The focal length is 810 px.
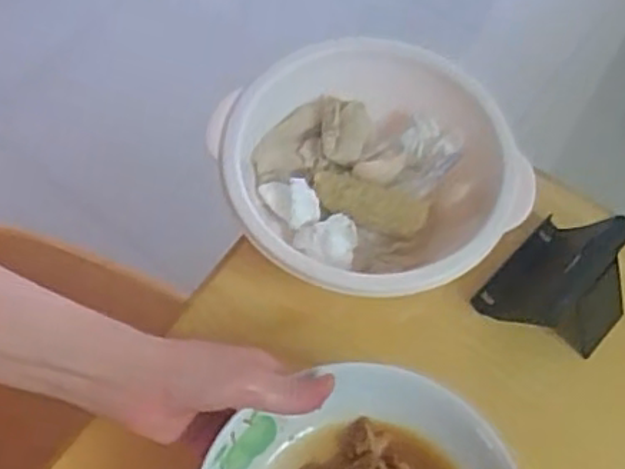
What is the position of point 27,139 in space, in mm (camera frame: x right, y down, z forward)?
(-575, -192, 1654)

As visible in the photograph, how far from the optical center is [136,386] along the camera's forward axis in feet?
1.43

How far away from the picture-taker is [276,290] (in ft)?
1.91

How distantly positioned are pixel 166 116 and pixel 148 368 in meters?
1.28

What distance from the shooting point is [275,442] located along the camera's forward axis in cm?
46.6

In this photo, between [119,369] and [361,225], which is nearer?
[119,369]

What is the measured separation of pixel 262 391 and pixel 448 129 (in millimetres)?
260

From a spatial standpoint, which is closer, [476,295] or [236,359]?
[236,359]

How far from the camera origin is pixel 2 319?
0.41 m

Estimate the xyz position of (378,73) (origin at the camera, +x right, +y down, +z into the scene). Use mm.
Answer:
(51, -123, 620)

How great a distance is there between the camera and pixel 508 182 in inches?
22.28

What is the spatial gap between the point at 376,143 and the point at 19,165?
3.365 feet

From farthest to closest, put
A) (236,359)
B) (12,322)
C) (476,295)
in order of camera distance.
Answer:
(476,295)
(236,359)
(12,322)

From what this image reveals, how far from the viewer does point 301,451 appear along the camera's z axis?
47.2cm

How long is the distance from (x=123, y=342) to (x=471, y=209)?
264mm

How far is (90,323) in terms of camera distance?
1.413ft

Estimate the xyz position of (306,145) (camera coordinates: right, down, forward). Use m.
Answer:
(-0.004, -0.069, 0.627)

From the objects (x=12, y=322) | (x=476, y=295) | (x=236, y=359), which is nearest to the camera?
(x=12, y=322)

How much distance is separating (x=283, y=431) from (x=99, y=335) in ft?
0.39

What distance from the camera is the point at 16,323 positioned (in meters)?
0.41

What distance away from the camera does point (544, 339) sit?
0.58 meters

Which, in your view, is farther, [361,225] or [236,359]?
[361,225]

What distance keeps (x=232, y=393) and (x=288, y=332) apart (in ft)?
0.47
